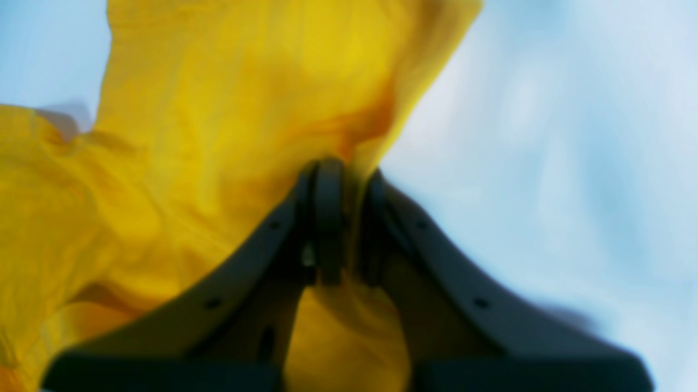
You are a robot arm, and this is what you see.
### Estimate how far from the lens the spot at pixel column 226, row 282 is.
About 6.4 centimeters.

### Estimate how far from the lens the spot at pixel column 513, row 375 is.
About 3.7 centimeters.

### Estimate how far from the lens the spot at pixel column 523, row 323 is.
About 5.2 centimeters.

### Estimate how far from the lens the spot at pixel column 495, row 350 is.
About 4.8 centimeters.

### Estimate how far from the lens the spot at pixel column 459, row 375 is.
About 3.6 centimeters.

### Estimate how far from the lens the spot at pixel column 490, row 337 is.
About 4.9 centimeters.

